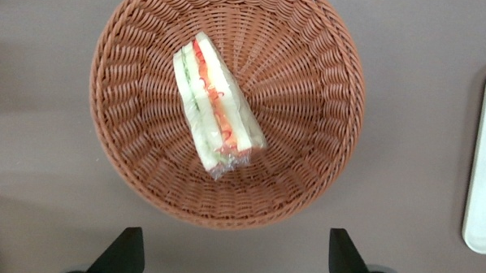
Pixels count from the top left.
Question: Tell me how far the end effector's fingertips are from the basket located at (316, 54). Reply in plain English.
Answer: Estimated at 252 millimetres.

Question: Does the TCP fall short of the sandwich after 300 millimetres along its heading? Return a boolean.
Answer: false

Question: Is moving up or moving down in the wrist cam view what aims the gripper at the sandwich? Reply in plain English.
Answer: Up.

Question: What lateral offset do the fingertips have to make up to be aligned with the sandwich? Reply in plain English.
Answer: 30 millimetres left.

